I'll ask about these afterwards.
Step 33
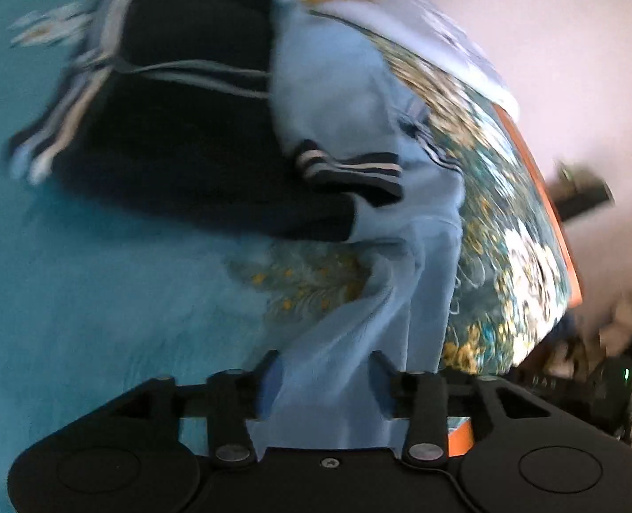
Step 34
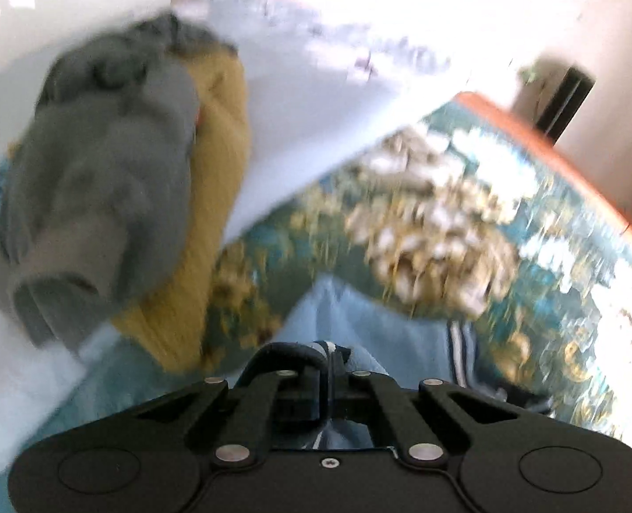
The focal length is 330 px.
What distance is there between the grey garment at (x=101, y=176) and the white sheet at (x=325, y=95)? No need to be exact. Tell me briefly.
Straight line: 356mm.
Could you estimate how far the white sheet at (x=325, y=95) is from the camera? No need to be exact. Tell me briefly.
431mm or so.
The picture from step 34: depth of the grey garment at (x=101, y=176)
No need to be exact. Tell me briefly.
About 153mm.
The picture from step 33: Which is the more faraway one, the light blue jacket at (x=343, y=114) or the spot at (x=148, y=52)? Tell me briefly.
The light blue jacket at (x=343, y=114) sits farther back.
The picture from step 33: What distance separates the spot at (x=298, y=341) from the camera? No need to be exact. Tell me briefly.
228mm or so.
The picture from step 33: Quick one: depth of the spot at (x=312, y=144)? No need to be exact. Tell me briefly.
The spot at (x=312, y=144) sits about 264mm away.
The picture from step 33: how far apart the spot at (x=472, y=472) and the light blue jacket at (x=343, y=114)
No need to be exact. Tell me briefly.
They're about 328mm apart.
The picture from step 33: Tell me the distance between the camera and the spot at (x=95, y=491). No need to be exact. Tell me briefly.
Looks like 39mm.
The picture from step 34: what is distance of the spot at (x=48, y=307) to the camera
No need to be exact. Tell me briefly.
Close to 115mm.
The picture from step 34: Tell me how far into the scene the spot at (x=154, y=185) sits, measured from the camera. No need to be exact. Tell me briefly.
Its depth is about 184mm.
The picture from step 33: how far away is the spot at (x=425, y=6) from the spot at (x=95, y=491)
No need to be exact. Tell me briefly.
I'd say 1242mm.
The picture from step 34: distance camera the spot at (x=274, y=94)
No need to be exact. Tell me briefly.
Approximately 411mm.
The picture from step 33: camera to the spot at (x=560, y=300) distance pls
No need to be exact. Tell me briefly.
Depth: 647mm.
